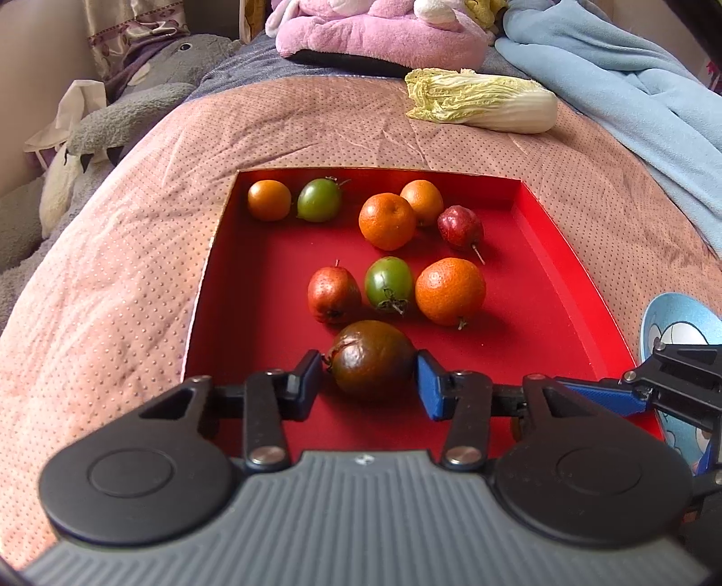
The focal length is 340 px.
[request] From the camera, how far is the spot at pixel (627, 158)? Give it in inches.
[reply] 15.0 inches.
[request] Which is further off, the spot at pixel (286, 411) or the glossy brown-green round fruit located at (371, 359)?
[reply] The glossy brown-green round fruit located at (371, 359).
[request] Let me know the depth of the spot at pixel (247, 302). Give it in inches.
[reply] 7.5 inches.
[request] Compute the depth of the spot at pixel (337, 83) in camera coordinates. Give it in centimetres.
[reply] 41.2 centimetres.
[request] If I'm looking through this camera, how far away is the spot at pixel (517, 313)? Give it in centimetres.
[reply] 20.8 centimetres.
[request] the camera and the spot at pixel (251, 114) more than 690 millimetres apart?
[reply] No.
